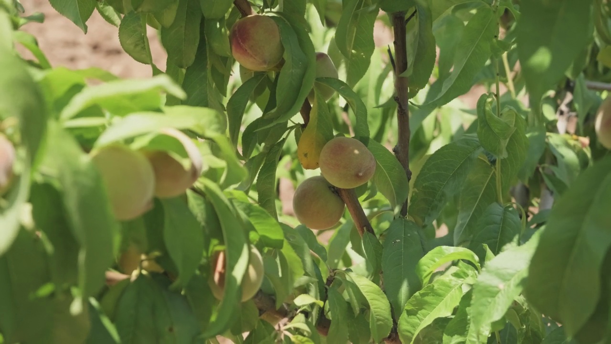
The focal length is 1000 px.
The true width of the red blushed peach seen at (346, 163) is 0.060 metres.
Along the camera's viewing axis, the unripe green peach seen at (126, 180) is 0.732 metres out.
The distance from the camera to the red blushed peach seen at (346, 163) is 1.153 metres.
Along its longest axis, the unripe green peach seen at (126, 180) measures 0.056 metres.
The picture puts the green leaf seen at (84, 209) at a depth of 0.679 metres.
